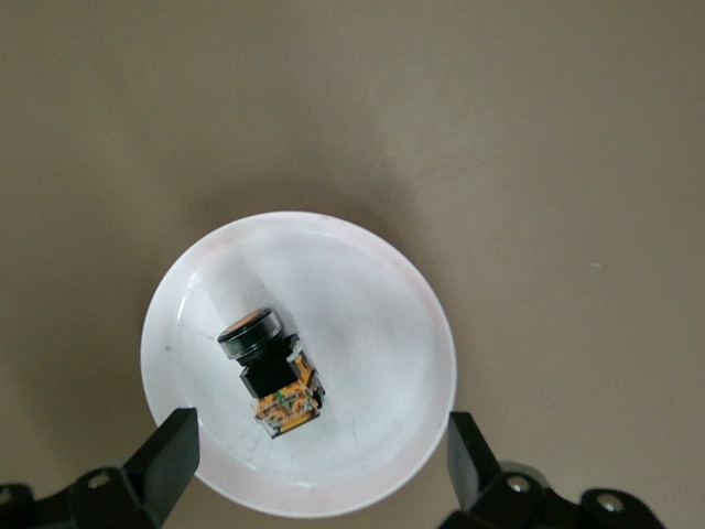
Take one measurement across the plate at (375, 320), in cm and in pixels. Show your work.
True size ≈ 18.2 cm
Edge pixels: (205, 237), (394, 490)
Apparent size = √((394 - 205)² + (490 - 237)²) = 316 px
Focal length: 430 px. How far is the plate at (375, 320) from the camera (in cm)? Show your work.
Distance from the camera = focal length · true size / apparent size = 430 · 18.2 / 316 = 24.8 cm
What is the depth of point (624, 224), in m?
0.234
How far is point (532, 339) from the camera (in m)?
0.247
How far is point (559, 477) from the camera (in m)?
0.258
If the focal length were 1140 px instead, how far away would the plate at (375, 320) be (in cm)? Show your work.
Distance from the camera = focal length · true size / apparent size = 1140 · 18.2 / 316 = 65.7 cm
